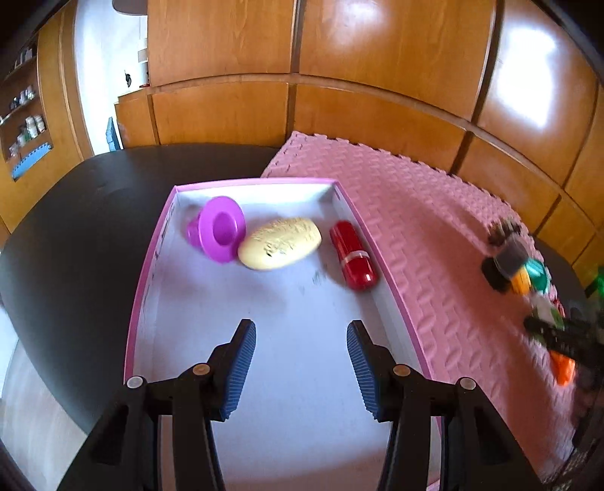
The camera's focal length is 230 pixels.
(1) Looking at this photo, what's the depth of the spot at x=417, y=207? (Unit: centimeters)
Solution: 30.1
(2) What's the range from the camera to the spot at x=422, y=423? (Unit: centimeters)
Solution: 4.9
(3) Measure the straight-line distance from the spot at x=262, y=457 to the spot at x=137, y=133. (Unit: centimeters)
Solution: 77.7
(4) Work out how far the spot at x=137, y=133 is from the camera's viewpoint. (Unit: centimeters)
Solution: 48.1
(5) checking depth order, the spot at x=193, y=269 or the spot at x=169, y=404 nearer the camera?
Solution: spot at x=169, y=404
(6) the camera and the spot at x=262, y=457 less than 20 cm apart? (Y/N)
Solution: Y
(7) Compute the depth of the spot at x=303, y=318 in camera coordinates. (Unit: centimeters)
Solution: 17.2
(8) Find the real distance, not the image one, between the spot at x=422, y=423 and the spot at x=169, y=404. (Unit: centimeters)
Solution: 8.3
